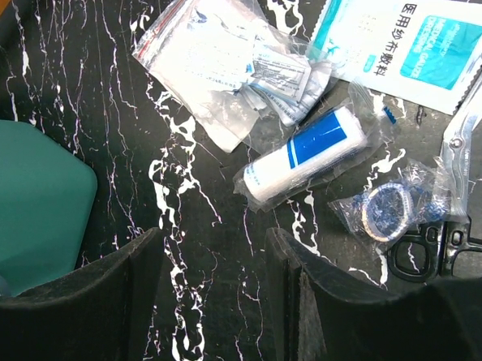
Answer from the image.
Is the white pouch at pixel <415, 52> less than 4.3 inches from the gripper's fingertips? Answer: No
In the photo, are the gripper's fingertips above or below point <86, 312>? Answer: Above
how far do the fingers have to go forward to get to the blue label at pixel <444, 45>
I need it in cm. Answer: 10.4 centimetres
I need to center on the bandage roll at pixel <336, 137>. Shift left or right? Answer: Right
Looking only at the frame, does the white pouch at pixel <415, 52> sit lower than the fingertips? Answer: No
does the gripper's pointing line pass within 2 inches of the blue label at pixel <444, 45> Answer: No
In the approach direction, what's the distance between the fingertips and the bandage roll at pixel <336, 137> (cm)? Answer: 7.0 centimetres
